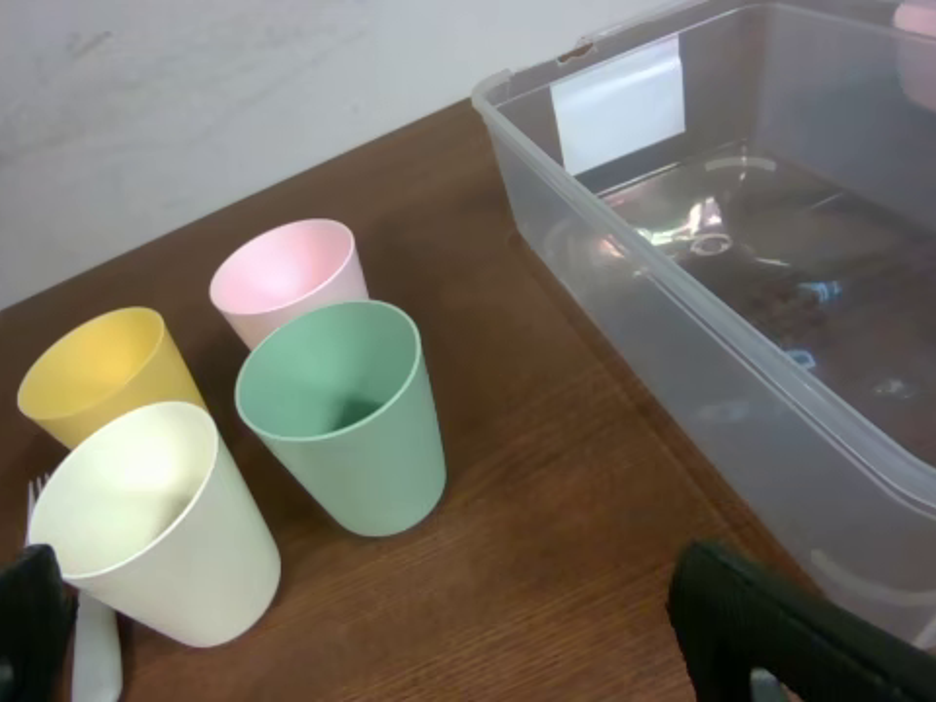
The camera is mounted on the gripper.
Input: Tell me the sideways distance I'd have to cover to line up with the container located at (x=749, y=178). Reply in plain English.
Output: Probably 22.6 centimetres right.
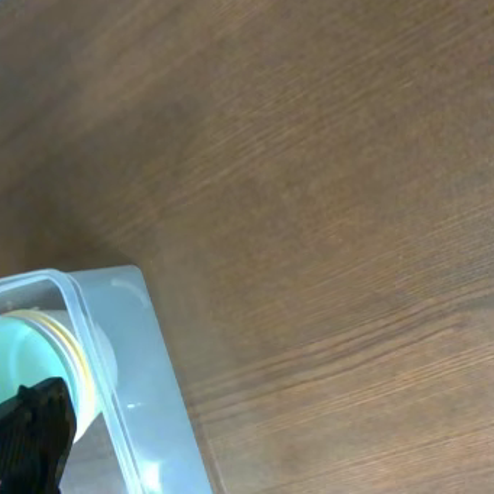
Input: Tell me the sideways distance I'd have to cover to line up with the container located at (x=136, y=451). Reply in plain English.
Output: Probably 11.0 centimetres left.
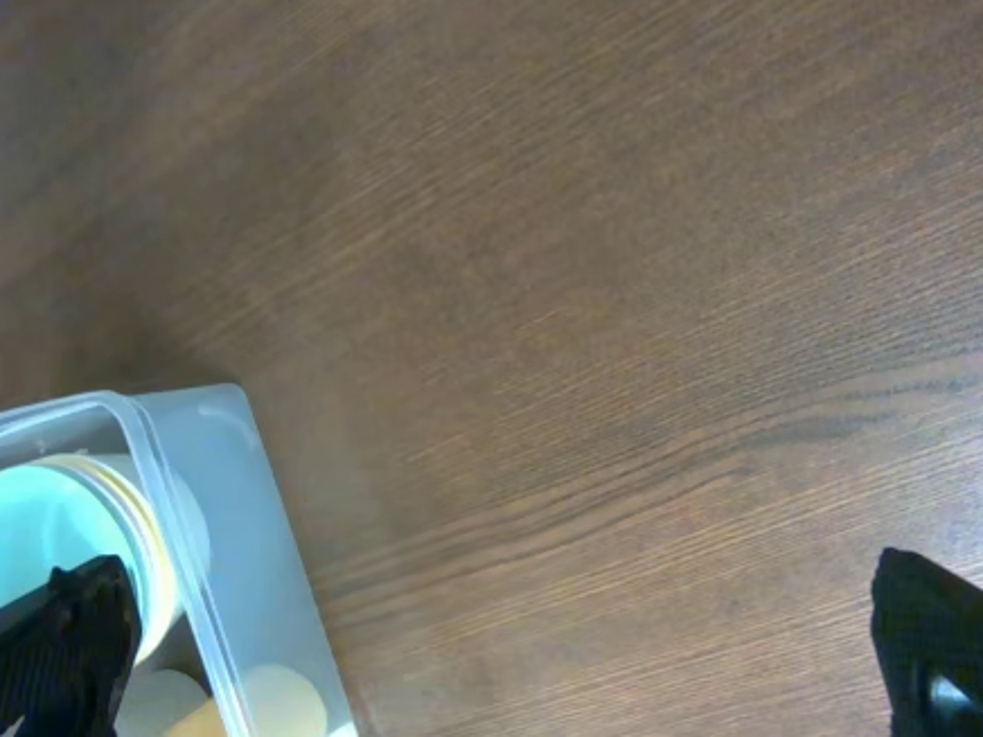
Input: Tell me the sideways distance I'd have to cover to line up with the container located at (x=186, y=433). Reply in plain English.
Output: Probably 14.1 centimetres left.
